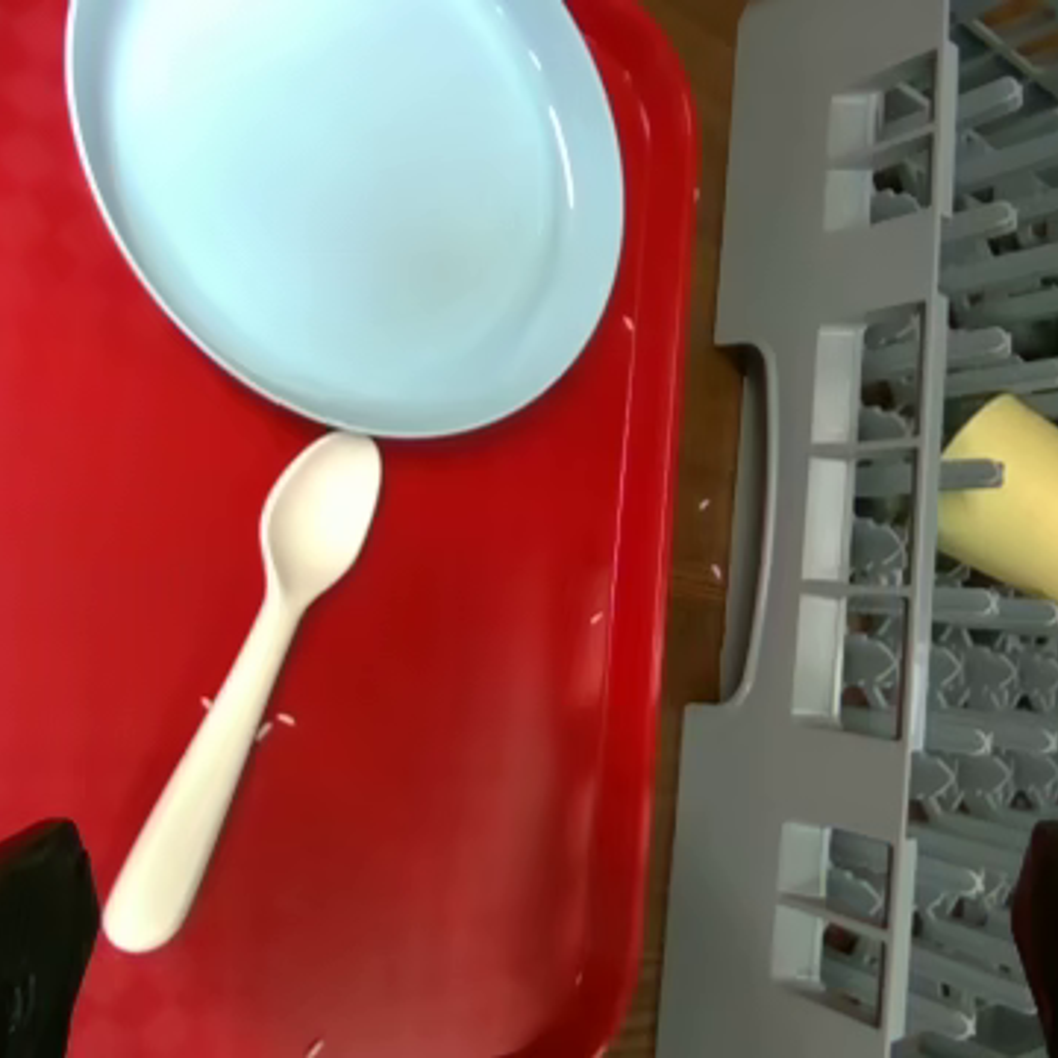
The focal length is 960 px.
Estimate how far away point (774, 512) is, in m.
0.374
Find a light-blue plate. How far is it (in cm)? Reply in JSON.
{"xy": [348, 151], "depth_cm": 30.7}
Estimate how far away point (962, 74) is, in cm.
43.2
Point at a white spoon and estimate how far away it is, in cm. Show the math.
Position in the image: (315, 515)
Opposite edges: (114, 945), (355, 435)
Span in pixels = √((355 − 114)² + (945 − 435)²) = 564 px
True span ≈ 15.9 cm
Depth = focal length × true span / span in pixels = 960 × 15.9 / 564 = 27.1 cm
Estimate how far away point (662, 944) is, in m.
0.388
